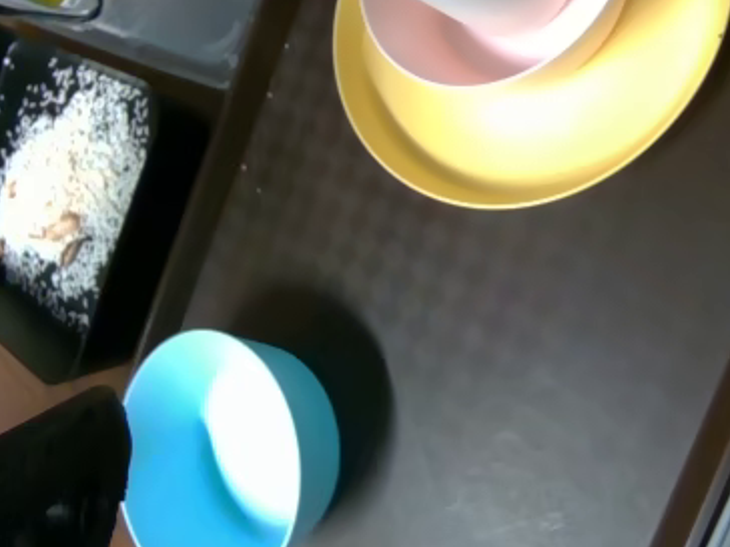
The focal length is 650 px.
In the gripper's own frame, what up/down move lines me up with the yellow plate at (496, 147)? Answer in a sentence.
The TCP, moving up or down in the gripper's frame to center on the yellow plate at (496, 147), needs to go 2.9 cm down.
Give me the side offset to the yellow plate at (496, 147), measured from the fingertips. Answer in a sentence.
The lateral shift required before the jaws line up with the yellow plate at (496, 147) is 2.6 cm to the right.
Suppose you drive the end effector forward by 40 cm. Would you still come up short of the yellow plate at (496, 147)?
no
